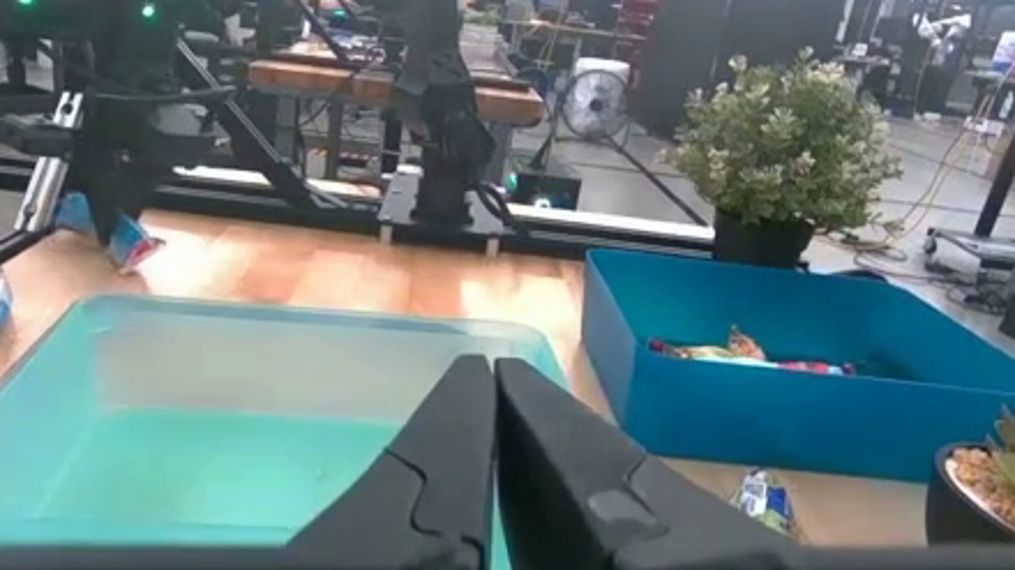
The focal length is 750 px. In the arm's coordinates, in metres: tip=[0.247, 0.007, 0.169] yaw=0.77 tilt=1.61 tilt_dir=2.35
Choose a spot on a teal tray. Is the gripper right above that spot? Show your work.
Teal tray: at (185, 423)
Going straight down, the gripper lands: below the picture
Error right in the picture ≈ -0.129 m
Error up in the picture ≈ 0.277 m
Picture right, in the arm's axes = (cos(yaw), sin(yaw)) = (cos(0.77), sin(0.77)) = (0.718, 0.696)
Picture up, in the arm's axes = (-sin(yaw), cos(yaw)) = (-0.696, 0.718)
Move = error right · picture right + error up · picture up = -0.129 · (0.718, 0.696) + 0.277 · (-0.696, 0.718) = (-0.285, 0.109) m
Goal = tip + move = (0.247, 0.007) + (-0.285, 0.109) = (-0.038, 0.116) m
Length of the move = √((-0.285)² + 0.109²) = 0.305 m
Lined up (within 0.02 m)? 0.305 ≥ 0.02, so no
